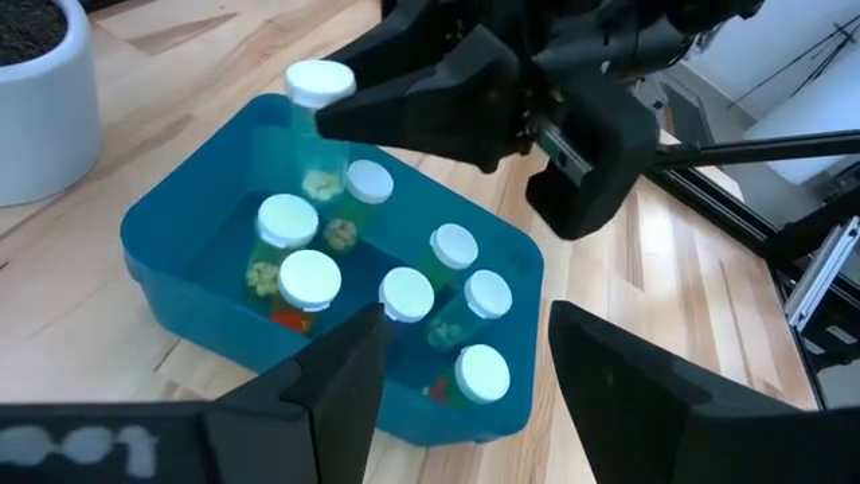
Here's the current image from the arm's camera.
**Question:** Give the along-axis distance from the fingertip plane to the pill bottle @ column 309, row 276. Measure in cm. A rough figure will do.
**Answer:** about 8 centimeters

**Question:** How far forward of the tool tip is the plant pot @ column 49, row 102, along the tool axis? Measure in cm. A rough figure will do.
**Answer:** about 10 centimeters

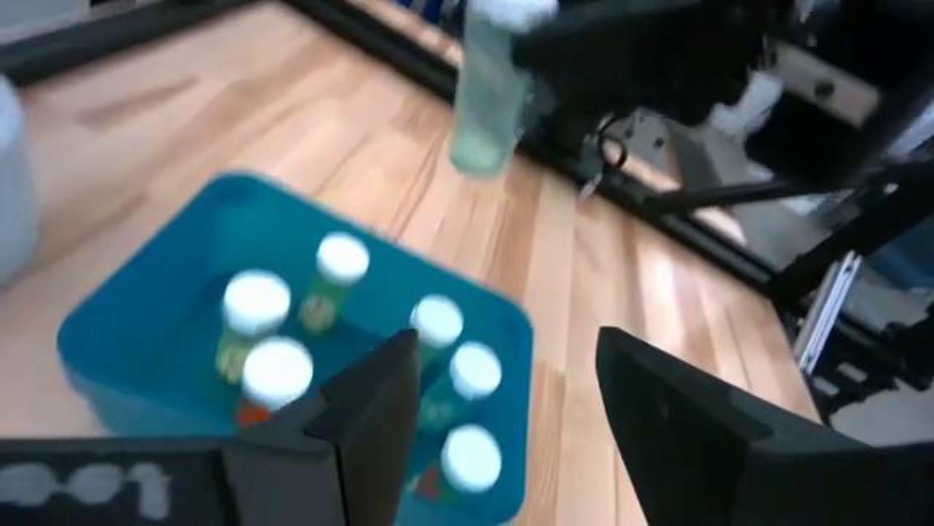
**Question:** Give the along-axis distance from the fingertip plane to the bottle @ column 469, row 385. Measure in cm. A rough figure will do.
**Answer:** about 10 centimeters

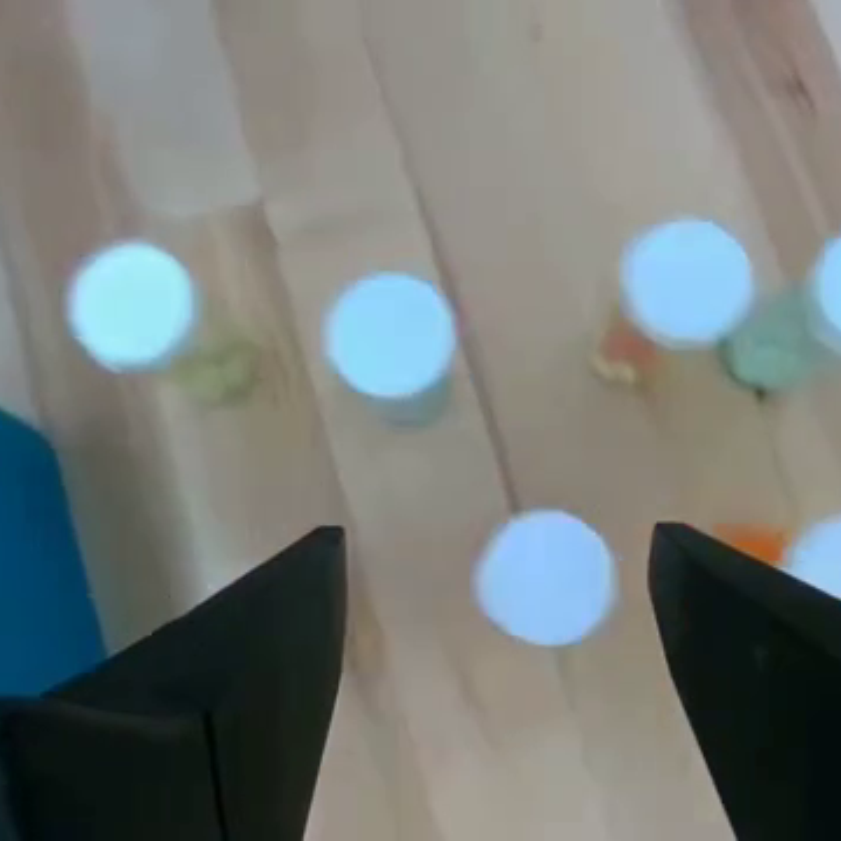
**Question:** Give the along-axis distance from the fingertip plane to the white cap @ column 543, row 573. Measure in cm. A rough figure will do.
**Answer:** about 4 centimeters

